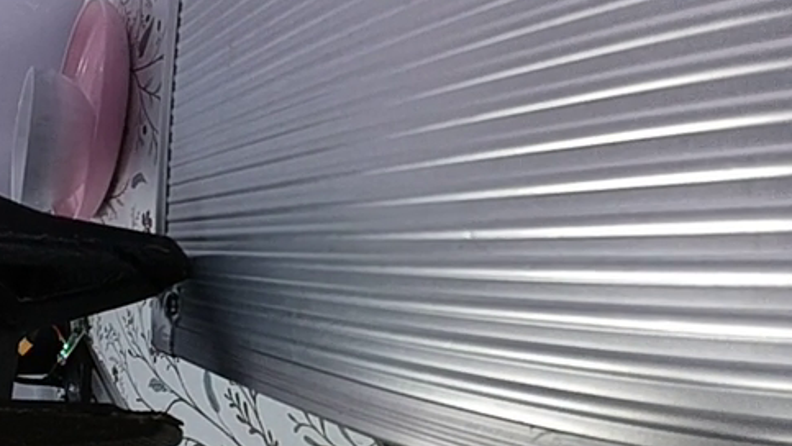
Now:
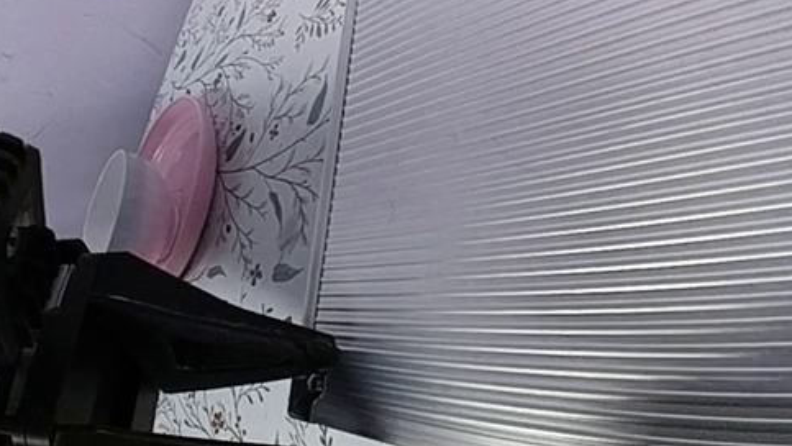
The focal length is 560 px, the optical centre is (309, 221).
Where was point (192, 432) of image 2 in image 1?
[135, 363]
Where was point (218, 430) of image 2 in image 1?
[156, 359]
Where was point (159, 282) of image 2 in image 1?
out of view
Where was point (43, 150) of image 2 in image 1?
out of view
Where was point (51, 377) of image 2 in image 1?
out of view
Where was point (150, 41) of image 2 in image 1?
out of view
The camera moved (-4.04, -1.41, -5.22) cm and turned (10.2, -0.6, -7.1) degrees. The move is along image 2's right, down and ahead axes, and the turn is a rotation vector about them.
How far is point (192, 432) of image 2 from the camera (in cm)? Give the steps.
Same point in image 1: (135, 363)
Lens distortion: too large to triangulate
Depth ≈ 38.4 cm
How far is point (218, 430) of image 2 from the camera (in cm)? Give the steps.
Same point in image 1: (156, 359)
Lens distortion: too large to triangulate
Depth ≈ 35.5 cm
